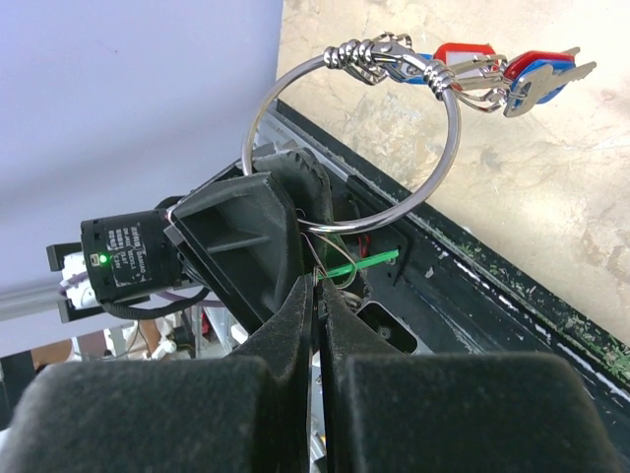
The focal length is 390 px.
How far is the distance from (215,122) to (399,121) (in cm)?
35.1

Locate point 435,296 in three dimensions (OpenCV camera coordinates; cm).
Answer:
(12.0, 5.7, 40.6)

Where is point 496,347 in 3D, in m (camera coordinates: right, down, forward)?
(0.162, 0.097, 0.355)

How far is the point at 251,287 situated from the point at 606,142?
25.1 cm

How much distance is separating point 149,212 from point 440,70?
20.2cm

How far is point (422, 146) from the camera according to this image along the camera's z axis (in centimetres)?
38.9

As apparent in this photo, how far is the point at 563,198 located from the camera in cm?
28.6

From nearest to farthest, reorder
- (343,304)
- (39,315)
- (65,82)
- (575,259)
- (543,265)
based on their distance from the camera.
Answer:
(343,304), (575,259), (543,265), (65,82), (39,315)

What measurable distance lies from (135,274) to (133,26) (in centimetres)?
41.6

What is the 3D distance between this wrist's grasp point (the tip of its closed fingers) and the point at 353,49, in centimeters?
9.8

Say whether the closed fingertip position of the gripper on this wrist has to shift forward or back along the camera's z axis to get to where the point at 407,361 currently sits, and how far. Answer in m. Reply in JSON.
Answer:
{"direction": "back", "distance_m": 0.116}

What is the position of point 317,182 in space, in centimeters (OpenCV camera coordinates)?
(-0.1, -1.8, 11.9)

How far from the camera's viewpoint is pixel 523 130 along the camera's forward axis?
30.1 cm

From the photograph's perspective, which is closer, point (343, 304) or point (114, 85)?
point (343, 304)

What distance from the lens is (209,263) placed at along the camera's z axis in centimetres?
18.2

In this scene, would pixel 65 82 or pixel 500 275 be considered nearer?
pixel 500 275

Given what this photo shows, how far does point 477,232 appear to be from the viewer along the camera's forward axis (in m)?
0.355

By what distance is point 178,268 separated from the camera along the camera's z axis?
0.253 metres

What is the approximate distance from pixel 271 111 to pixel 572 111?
0.472 metres

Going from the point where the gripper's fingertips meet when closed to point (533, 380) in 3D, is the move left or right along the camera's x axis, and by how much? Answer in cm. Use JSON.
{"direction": "right", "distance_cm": 1.9}

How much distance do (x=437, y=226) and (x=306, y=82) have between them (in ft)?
0.948

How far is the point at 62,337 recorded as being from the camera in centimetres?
80.2

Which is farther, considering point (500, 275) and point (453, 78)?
point (500, 275)

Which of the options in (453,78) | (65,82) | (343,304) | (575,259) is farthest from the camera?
(65,82)

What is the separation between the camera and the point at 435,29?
1.146 ft

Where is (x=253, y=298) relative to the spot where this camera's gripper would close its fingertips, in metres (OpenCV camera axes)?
(-0.032, 0.012, 0.040)

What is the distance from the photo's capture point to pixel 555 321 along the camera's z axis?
1.055 ft
